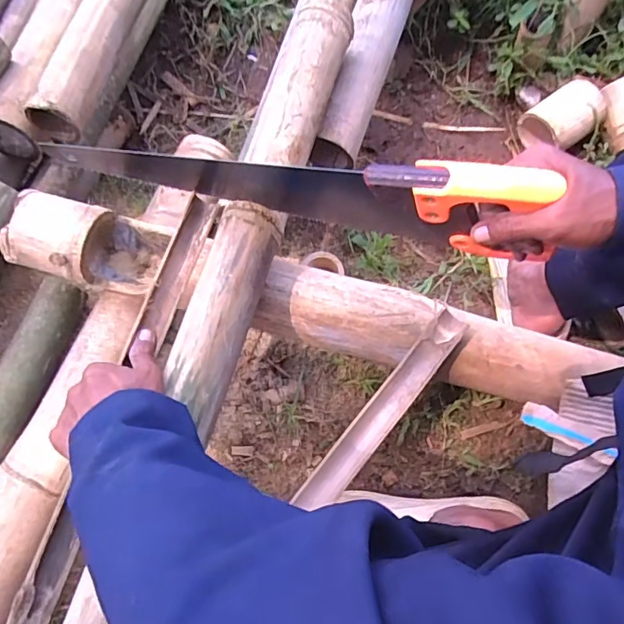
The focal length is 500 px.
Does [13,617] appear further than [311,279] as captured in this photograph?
No

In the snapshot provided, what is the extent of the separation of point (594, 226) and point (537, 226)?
37 millimetres

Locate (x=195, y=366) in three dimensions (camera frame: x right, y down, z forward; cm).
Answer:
(-10.8, 5.1, 46.8)

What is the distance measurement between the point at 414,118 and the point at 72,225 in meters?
0.550

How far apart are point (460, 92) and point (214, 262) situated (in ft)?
1.846

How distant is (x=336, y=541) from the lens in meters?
0.183

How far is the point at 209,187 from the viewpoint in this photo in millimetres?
502

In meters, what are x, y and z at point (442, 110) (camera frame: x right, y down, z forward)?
(0.214, -0.329, 0.820)

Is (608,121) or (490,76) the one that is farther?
(490,76)

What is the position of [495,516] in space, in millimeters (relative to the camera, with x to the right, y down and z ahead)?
(209, 232, 571)

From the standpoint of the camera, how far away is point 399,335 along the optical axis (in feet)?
1.865

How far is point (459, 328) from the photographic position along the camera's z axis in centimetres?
55.3

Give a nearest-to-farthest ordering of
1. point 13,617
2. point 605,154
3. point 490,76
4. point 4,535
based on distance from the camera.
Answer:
point 13,617, point 4,535, point 605,154, point 490,76

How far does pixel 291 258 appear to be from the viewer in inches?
29.00

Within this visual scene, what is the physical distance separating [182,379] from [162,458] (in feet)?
0.545

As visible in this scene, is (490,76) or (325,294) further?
(490,76)

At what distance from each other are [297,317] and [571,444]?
1.058 ft

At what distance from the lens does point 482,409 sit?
2.193 feet

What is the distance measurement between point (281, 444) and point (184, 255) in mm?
280

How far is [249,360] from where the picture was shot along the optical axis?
2.205 ft

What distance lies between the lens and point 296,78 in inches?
21.53

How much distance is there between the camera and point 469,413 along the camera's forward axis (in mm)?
670

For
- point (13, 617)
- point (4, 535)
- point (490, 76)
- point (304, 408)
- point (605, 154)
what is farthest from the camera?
point (490, 76)
